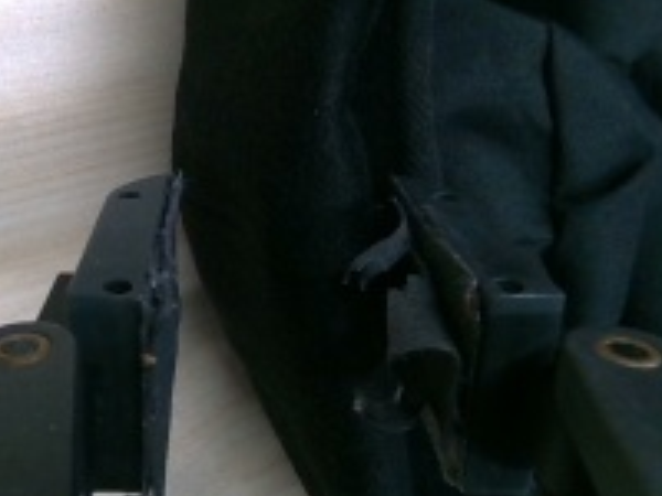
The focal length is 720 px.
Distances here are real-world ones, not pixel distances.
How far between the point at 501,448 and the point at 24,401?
5.2 cm

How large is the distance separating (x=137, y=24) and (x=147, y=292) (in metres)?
0.101

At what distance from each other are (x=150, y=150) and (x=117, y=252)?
82 millimetres

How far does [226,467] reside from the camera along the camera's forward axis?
169 mm

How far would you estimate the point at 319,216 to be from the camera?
0.347ft

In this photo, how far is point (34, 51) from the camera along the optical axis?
0.144 m

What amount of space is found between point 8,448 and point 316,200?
5.9cm

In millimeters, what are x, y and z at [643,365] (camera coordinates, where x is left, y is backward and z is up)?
(-29, -75, -11)

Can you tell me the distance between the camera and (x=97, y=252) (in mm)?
82

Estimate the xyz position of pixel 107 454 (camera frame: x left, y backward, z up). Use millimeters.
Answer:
(25, -78, -23)

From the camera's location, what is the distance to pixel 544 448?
81 millimetres

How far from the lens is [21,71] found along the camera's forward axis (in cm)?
14.2

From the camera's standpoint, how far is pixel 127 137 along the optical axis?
156 mm

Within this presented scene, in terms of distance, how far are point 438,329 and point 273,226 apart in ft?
0.109

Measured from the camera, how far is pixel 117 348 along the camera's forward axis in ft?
0.245

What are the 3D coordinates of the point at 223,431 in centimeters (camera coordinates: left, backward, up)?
(2.6, -16.9, -4.3)

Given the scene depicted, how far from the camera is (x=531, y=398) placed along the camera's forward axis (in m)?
0.083
